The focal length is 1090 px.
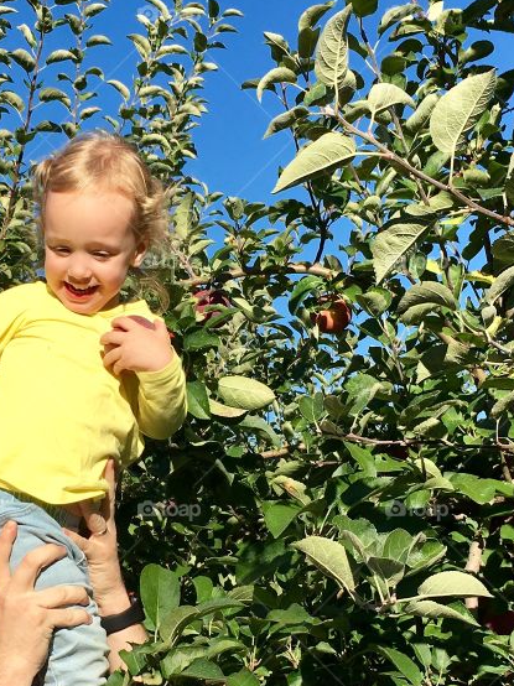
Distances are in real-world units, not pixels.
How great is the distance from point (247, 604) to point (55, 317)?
994 millimetres

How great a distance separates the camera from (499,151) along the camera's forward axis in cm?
230

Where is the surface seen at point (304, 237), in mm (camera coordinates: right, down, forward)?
(105, -241, 2561)

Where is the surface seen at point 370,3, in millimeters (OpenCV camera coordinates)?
(151, -460, 1551)

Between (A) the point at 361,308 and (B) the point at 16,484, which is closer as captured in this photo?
(B) the point at 16,484

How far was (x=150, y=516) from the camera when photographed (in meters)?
2.67

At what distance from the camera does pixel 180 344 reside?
2.31m

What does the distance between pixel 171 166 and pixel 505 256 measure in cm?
181

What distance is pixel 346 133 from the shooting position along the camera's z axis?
4.81 feet

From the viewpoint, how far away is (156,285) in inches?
93.8

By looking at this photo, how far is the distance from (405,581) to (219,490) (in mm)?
816

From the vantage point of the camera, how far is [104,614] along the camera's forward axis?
2.17 meters

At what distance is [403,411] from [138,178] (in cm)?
78

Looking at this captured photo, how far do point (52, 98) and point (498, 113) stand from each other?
1132 mm

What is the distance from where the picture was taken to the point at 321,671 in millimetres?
1482

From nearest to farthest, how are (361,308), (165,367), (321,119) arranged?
1. (321,119)
2. (165,367)
3. (361,308)

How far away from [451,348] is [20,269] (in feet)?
4.48

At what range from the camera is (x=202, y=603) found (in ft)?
4.50

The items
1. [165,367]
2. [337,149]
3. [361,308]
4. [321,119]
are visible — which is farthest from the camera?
[361,308]

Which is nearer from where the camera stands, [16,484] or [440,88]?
[16,484]

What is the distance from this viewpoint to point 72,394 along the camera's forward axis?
6.99 feet

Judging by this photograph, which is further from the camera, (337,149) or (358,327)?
(358,327)

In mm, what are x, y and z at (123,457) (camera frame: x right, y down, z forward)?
(-284, 243, 2277)
